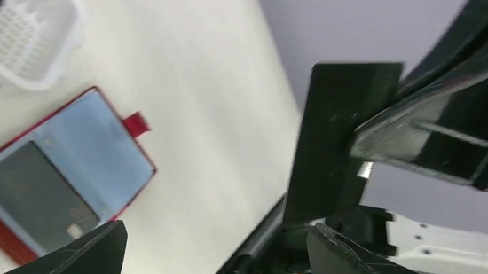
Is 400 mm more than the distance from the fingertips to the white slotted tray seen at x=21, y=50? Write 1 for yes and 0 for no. 1
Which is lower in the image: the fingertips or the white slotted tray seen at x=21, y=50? the fingertips
